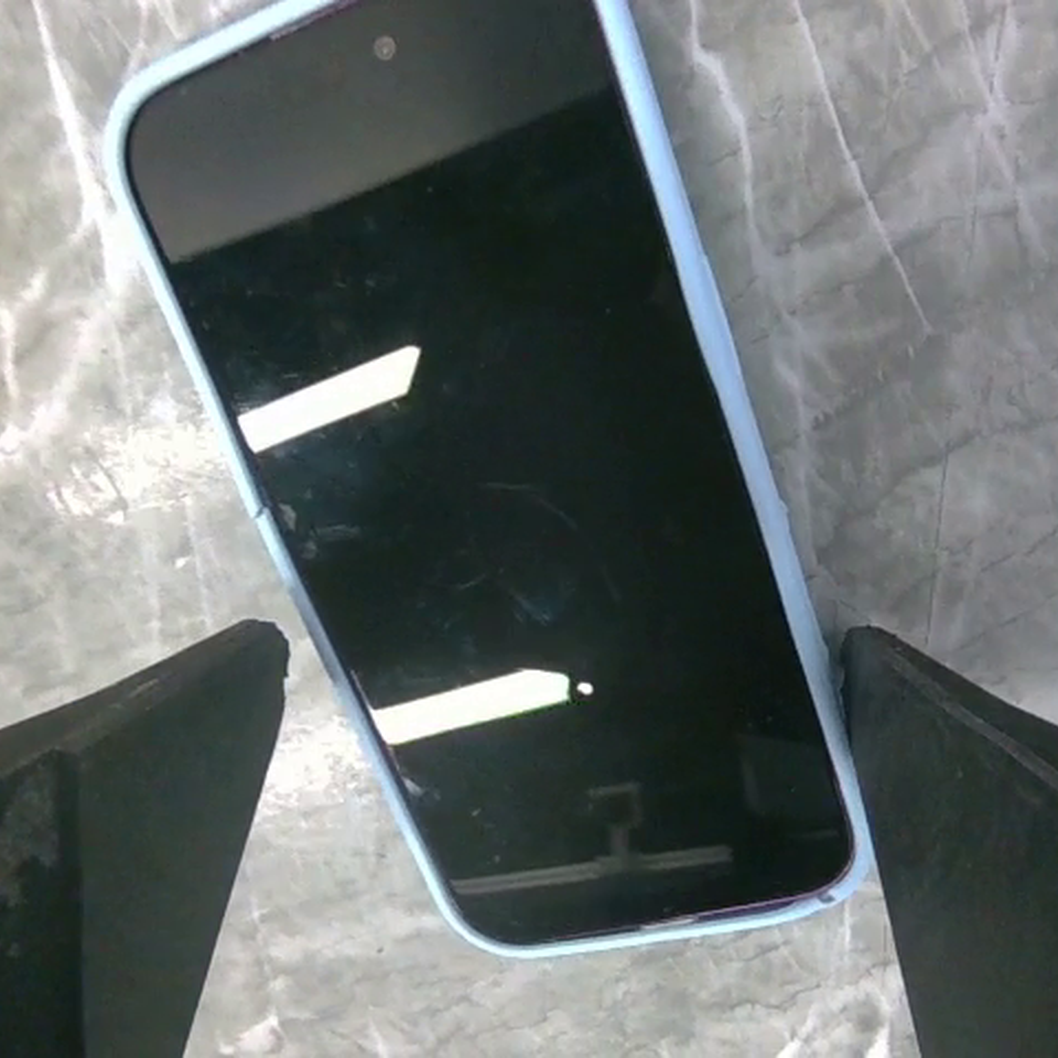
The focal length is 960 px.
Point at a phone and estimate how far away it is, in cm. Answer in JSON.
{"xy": [479, 486], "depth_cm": 14.0}
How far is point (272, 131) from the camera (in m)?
0.128
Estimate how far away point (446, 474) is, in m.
0.140
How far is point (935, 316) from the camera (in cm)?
13.5
